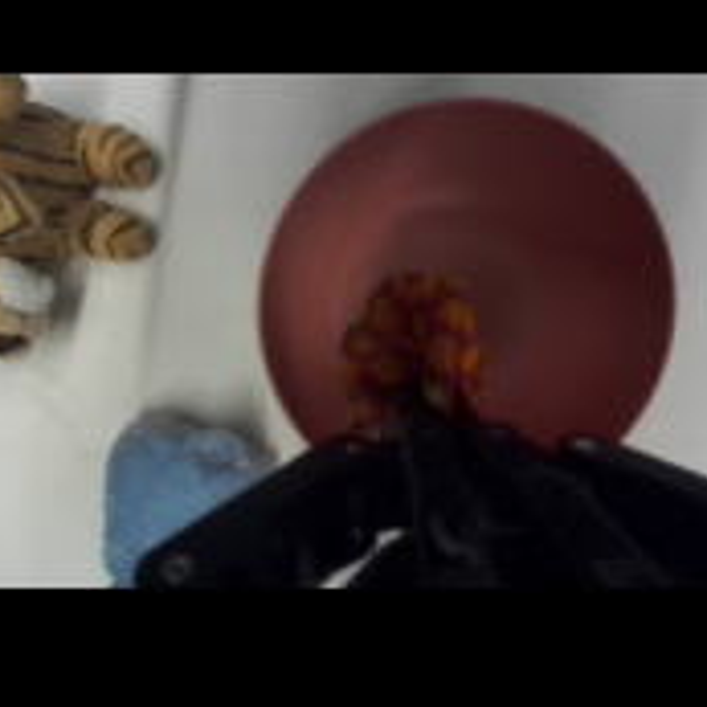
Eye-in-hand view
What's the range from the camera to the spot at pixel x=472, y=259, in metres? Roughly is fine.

Roughly 0.26 m.

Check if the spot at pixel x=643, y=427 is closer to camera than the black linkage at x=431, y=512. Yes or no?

No.

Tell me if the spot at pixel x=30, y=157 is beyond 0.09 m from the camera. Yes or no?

Yes.

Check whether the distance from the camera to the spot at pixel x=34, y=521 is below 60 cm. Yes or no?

Yes.

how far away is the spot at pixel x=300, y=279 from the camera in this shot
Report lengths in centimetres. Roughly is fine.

It's 23 cm away.

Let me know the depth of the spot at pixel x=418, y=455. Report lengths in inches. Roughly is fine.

It's roughly 4 in from the lens.

